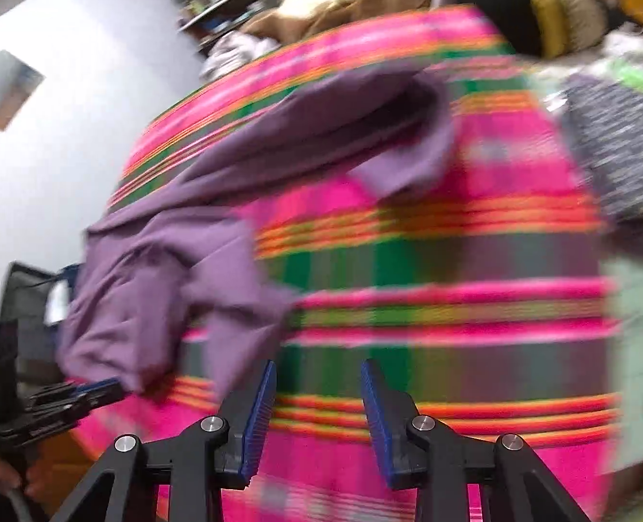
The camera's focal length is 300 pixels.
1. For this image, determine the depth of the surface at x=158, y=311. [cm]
About 27.8 cm
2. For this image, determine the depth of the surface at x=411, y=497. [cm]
About 13.0 cm
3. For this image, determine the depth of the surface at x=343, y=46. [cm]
About 37.0 cm
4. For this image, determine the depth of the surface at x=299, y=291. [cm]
About 22.4 cm
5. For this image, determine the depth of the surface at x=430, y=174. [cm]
About 17.3 cm
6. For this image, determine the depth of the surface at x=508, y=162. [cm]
About 19.0 cm
